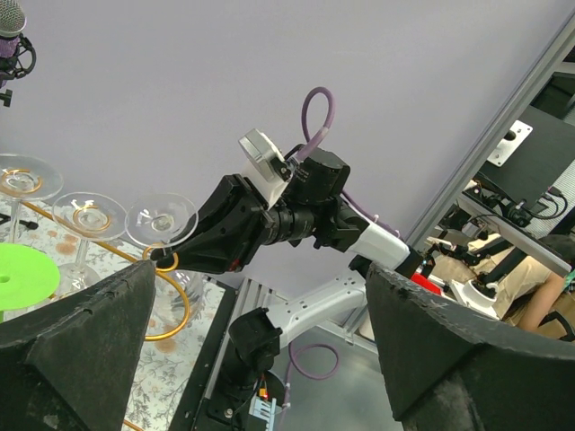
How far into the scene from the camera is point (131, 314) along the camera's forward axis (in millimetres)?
120

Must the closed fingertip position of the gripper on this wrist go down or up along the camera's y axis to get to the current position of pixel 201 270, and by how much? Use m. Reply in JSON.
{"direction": "down", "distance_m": 0.042}

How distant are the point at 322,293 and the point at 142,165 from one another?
0.520 metres

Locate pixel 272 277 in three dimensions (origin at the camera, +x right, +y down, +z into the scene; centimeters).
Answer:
(-4.0, 15.8, 98.9)

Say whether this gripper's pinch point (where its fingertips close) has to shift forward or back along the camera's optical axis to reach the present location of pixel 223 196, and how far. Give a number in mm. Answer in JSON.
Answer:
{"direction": "forward", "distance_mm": 264}

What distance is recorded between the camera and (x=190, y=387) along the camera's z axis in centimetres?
64.9

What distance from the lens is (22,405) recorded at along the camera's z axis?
6.5 cm

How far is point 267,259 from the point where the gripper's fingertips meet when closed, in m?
0.827

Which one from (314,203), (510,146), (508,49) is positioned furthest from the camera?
(510,146)

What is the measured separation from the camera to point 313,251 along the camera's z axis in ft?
3.119

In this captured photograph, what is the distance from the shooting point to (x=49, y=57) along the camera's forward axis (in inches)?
31.75

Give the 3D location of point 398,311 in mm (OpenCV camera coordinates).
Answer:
(32, 28, 115)

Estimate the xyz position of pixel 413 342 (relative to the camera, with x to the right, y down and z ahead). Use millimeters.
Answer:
(33, 33, 103)

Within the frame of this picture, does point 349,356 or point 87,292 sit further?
point 349,356

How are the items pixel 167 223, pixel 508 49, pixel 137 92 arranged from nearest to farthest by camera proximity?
pixel 167 223 → pixel 508 49 → pixel 137 92

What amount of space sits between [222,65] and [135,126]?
9.64 inches

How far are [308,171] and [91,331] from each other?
372mm

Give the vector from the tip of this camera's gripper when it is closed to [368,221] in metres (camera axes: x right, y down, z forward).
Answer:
(0.126, -0.012, 0.407)

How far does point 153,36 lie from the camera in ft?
2.557

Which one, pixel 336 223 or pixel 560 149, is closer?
pixel 336 223

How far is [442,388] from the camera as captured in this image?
8.7 cm

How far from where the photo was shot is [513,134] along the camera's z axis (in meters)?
0.884

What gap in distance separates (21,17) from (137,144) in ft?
1.191

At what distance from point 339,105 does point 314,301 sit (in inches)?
15.92

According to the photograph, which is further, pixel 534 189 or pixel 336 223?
pixel 534 189

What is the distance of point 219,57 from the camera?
2.580 feet

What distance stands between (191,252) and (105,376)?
1.015 ft
